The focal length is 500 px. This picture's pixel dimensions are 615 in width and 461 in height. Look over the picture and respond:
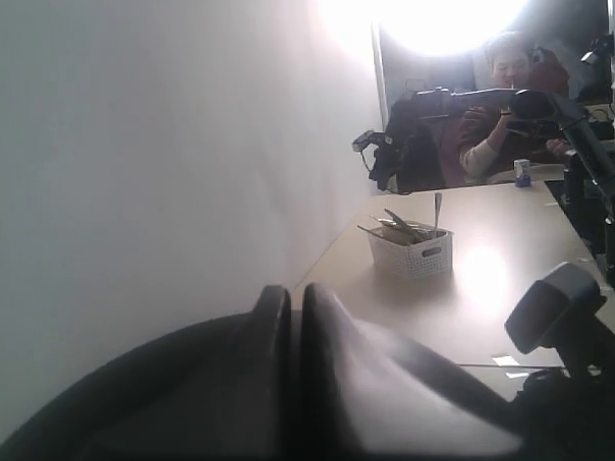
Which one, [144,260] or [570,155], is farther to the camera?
[570,155]

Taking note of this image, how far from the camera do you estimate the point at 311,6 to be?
127.2 cm

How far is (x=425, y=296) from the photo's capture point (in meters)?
0.986

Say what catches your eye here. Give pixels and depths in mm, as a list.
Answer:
- small white slotted plastic basket (413, 252): 1028 mm
- pale beige tabletop (486, 290): 956 mm

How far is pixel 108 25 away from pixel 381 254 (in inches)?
29.74

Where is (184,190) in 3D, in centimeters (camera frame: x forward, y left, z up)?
(74.8, 18.4, 6.0)

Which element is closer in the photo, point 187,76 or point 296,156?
point 187,76

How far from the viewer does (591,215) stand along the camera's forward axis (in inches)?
47.04

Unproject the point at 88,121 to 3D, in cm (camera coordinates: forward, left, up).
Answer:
(57.6, 25.5, 12.7)

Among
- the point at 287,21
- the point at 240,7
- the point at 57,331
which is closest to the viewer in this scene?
the point at 57,331

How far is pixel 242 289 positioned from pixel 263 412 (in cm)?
85.7

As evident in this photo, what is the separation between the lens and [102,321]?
1.952 feet

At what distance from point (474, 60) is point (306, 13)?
4.736ft

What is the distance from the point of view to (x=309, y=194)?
1.222 meters

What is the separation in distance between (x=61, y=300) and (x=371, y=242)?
0.782 m

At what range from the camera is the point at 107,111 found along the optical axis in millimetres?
605

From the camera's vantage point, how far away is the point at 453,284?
1.007m

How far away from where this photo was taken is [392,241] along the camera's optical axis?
1104 millimetres
